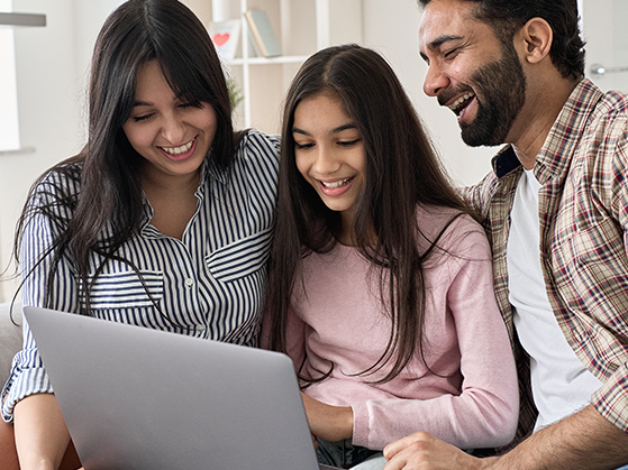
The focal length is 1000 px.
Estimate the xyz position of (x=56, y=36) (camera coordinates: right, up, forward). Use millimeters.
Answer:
(-1301, 1005, 5022)

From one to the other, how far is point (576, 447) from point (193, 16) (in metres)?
0.82

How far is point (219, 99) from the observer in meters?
1.50

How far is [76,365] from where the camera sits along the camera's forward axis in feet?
3.81

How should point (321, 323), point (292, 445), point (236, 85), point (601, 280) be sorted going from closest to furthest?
point (292, 445), point (601, 280), point (321, 323), point (236, 85)

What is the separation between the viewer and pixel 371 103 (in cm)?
145

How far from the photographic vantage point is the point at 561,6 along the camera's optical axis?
4.83ft

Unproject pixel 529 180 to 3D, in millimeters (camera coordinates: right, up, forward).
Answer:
(323, 82, 1491)

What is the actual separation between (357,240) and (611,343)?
0.42 metres

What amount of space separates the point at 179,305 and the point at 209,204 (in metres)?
0.17

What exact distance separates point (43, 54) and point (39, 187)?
3.70 metres

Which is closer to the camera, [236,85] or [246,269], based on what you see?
[246,269]

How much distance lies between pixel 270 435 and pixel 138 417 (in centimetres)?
20

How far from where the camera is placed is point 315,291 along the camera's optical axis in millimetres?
1527

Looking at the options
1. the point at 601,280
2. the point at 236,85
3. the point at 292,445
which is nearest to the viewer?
the point at 292,445

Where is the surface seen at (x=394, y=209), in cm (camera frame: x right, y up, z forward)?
(12, 4, 147)

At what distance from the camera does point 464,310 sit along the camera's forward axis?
142 centimetres

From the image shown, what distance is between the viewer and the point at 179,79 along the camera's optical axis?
1.44m

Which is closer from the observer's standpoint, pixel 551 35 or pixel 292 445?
pixel 292 445

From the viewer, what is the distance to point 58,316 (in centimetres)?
114

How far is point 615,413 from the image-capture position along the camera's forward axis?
1156 millimetres

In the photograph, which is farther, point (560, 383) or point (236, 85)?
point (236, 85)

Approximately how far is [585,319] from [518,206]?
239 millimetres
